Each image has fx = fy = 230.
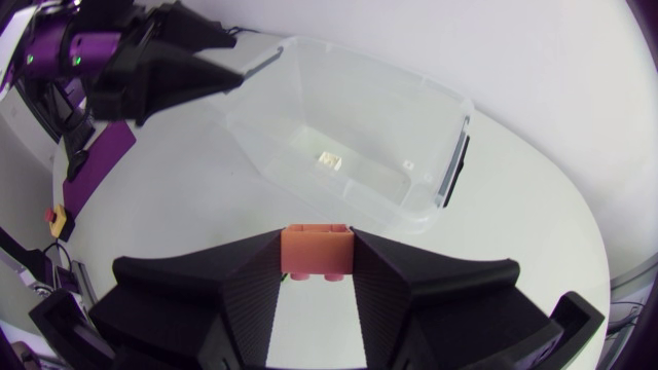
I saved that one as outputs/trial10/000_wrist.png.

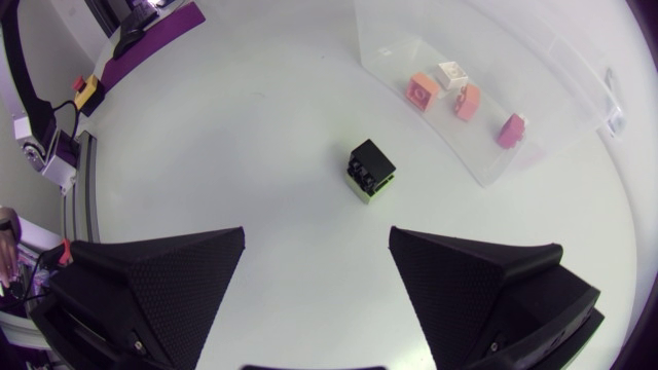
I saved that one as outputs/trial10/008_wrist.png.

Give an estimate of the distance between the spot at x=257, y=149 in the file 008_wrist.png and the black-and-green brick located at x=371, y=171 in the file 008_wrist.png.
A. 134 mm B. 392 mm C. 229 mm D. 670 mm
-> A. 134 mm
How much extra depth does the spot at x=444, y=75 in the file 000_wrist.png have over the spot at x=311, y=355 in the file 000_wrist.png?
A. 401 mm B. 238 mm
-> B. 238 mm
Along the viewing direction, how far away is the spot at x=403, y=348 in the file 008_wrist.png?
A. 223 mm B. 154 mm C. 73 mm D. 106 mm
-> B. 154 mm
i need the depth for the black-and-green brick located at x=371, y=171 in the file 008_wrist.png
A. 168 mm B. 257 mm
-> A. 168 mm
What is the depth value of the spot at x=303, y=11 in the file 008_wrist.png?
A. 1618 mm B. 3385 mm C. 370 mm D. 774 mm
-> C. 370 mm
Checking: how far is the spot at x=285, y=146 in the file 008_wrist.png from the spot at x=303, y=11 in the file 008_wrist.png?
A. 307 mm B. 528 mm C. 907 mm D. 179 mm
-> A. 307 mm
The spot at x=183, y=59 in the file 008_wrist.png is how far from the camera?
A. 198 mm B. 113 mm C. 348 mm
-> C. 348 mm
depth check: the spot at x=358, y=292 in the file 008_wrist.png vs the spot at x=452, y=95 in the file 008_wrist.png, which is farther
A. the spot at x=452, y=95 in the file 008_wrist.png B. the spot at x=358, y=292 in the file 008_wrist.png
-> A. the spot at x=452, y=95 in the file 008_wrist.png
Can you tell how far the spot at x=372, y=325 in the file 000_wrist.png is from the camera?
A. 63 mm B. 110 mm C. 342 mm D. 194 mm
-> A. 63 mm
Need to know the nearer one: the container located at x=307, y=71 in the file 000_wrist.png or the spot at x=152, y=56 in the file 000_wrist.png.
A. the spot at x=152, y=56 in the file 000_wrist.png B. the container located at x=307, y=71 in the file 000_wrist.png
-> A. the spot at x=152, y=56 in the file 000_wrist.png
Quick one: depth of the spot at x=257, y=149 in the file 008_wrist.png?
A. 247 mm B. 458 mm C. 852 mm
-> A. 247 mm
